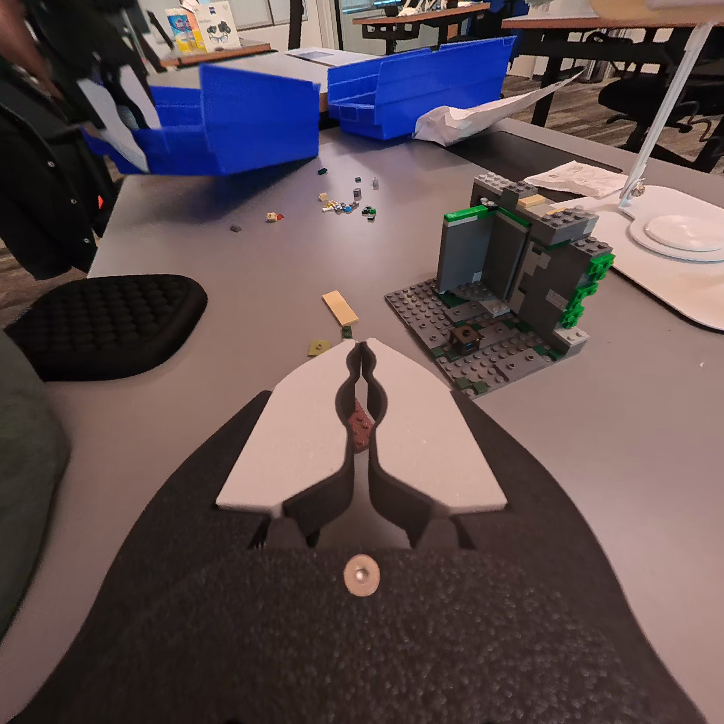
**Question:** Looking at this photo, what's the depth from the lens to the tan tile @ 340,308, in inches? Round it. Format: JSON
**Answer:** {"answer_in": 11}

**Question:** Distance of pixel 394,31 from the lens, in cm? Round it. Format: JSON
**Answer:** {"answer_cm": 262}

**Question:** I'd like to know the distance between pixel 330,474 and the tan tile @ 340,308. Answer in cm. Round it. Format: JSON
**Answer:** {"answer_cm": 22}

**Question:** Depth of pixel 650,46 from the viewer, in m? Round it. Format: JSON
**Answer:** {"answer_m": 1.25}

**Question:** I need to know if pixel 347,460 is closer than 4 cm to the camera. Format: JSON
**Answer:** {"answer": false}

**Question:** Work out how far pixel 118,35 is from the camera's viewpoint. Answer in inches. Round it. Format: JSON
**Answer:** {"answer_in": 13}

